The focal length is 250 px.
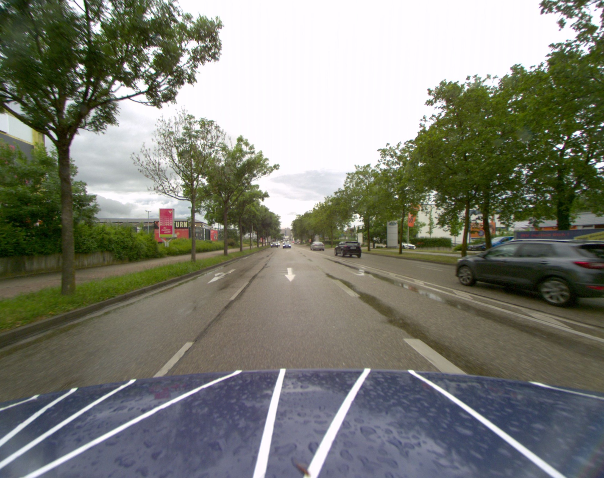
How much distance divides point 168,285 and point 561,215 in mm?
24336

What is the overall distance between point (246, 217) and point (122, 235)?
16.5m

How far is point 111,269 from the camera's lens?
44.6 feet

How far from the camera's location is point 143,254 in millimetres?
18536

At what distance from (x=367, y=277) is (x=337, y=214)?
25.4 m

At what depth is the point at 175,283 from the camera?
10.3 m

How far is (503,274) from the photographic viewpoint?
711 cm

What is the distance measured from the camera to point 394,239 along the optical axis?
141 feet

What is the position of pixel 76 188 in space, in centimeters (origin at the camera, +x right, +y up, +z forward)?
(-1153, 256, 1193)

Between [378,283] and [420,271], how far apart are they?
5262mm

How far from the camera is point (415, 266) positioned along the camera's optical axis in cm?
1717

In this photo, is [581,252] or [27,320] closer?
[27,320]

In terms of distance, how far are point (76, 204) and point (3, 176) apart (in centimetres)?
261

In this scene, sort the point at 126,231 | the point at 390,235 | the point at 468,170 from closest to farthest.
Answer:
the point at 126,231, the point at 468,170, the point at 390,235

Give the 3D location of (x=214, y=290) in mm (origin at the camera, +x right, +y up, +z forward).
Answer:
(-3158, -1839, 8646)

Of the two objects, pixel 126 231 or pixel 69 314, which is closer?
pixel 69 314

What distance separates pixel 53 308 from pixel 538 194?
96.1ft

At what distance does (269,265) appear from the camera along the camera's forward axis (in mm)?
17067

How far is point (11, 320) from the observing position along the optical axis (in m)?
4.46

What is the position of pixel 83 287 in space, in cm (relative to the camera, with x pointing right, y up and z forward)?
(-668, -148, 711)

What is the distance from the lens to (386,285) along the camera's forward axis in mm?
9089

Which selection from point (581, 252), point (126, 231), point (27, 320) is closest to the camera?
point (27, 320)
